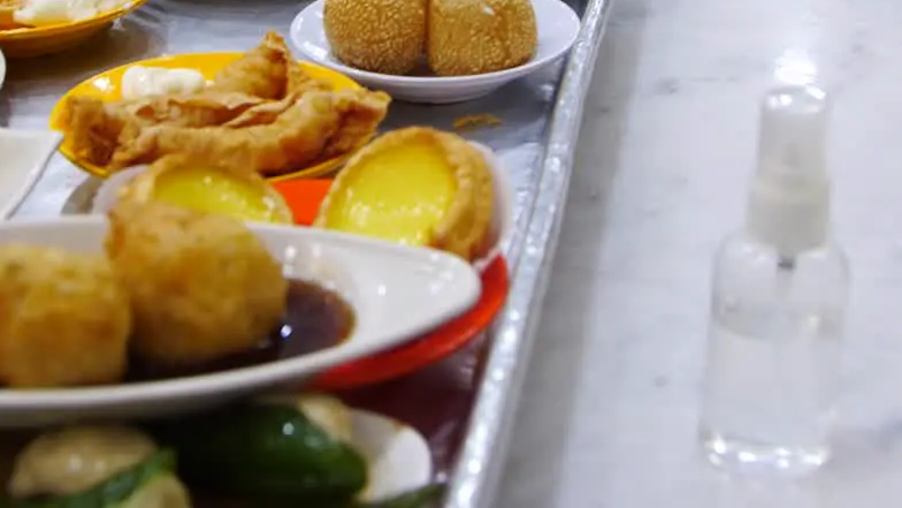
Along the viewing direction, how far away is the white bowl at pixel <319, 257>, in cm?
62.6 cm

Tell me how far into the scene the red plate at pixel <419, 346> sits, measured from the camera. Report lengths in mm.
630 mm

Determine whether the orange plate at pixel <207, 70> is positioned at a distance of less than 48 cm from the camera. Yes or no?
No

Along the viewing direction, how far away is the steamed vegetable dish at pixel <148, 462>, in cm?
55.3 cm

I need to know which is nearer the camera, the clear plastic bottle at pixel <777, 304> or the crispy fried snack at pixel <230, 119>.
The clear plastic bottle

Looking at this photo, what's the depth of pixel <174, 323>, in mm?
592 mm

